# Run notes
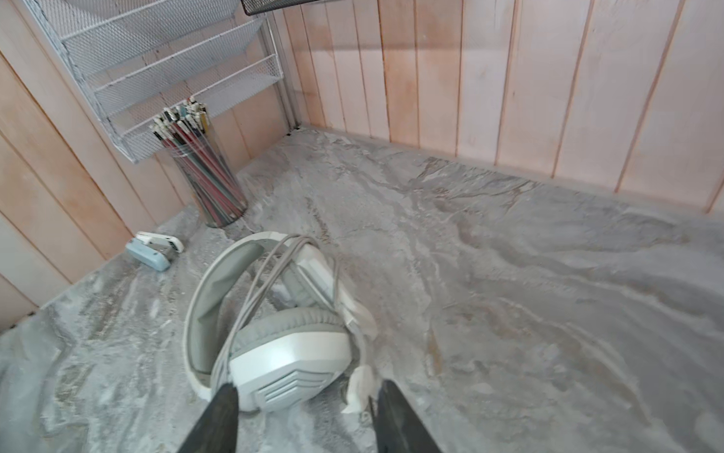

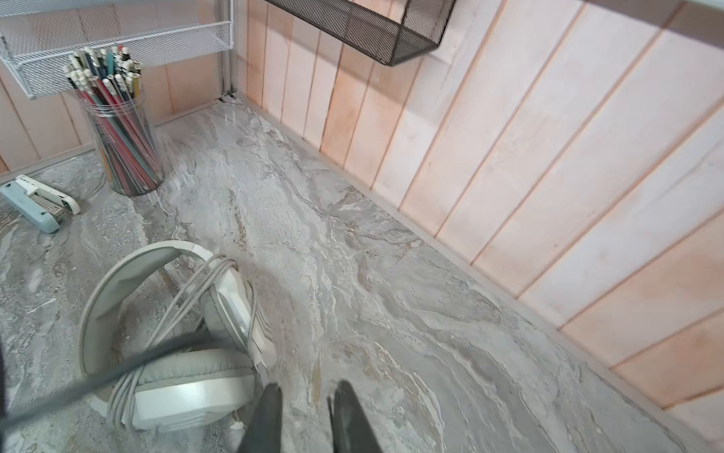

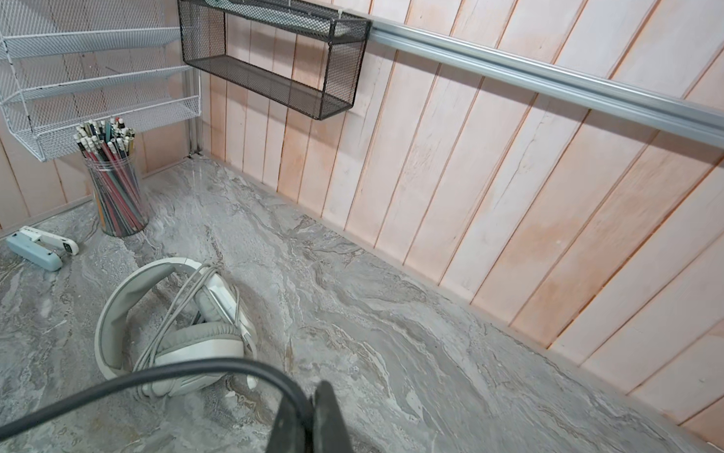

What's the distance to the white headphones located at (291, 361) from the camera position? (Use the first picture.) 23.9 cm
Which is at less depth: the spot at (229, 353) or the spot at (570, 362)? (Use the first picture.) The spot at (229, 353)
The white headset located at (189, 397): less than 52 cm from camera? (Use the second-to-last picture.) Yes
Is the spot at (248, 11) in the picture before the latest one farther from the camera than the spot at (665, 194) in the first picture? Yes
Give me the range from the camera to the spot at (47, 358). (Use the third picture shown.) 37.6 cm
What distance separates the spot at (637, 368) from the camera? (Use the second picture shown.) 51.6 cm
